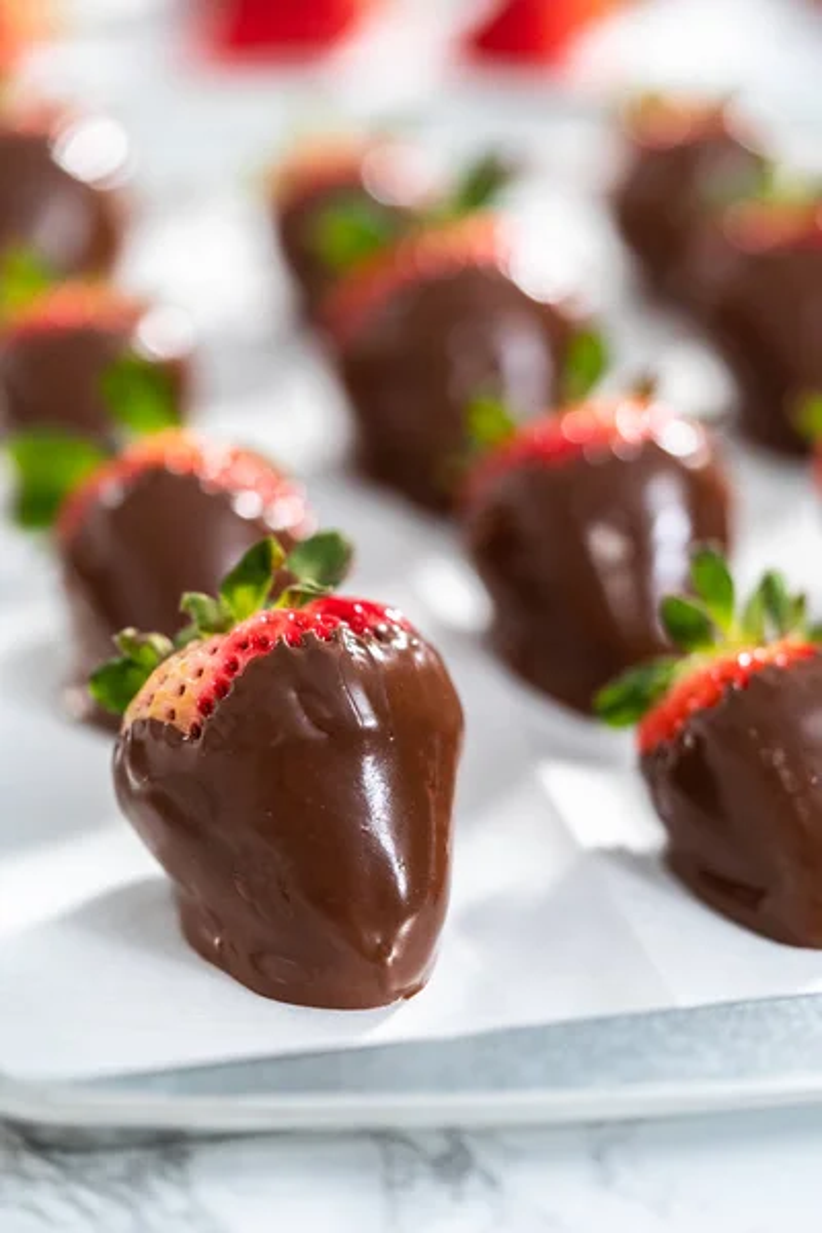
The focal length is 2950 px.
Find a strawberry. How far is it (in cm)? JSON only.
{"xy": [292, 779], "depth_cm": 29.6}
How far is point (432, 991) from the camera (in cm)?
30.4
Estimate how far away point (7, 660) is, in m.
0.37
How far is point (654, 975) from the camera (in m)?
0.31
